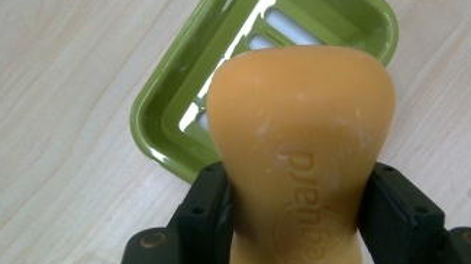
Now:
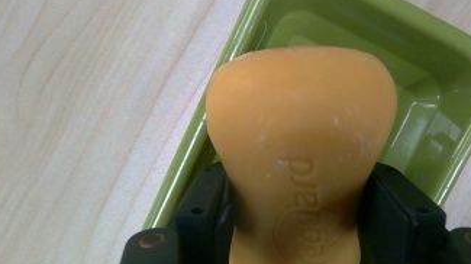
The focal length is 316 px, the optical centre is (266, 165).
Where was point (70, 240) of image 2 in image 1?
[67, 121]
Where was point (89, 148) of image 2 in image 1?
[95, 49]
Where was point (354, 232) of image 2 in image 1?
on the gripper
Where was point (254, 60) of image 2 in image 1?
moved
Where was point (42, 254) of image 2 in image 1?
[42, 130]
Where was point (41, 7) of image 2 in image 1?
out of view
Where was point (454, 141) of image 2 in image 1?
hidden
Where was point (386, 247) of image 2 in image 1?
on the gripper
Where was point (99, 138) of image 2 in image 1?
[104, 42]
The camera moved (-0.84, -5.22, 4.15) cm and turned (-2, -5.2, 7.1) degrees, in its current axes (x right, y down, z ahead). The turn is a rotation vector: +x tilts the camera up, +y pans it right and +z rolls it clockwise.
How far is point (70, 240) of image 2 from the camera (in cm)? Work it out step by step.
Same point in image 1: (67, 121)
Lens distortion: small
With the camera's turn undone = (67, 121) rotated by (2, 5.2, -7.1) degrees = (100, 134)
Disparity in y = 134 - 240 = -106 px
Pixels from centre = 134 - 165 = -31 px
Depth = (focal length * move down - pixels from centre * move ahead) / disparity = (316 * (-5.22) - (-31) * 4.15) / (-106) = (-1649.52 - (-128.65)) / (-106) = -1520.87 / (-106) = 14.3 cm
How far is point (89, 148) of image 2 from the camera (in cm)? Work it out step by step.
Same point in image 1: (95, 49)
Lens distortion: small
With the camera's turn undone = (95, 49) rotated by (2, 5.2, -7.1) degrees = (116, 62)
Disparity in y = 62 - 148 = -86 px
Pixels from centre = 62 - 165 = -103 px
Depth = (focal length * move down - pixels from centre * move ahead) / disparity = (316 * (-5.22) - (-103) * 4.15) / (-86) = (-1649.52 - (-427.45)) / (-86) = -1222.07 / (-86) = 14.2 cm
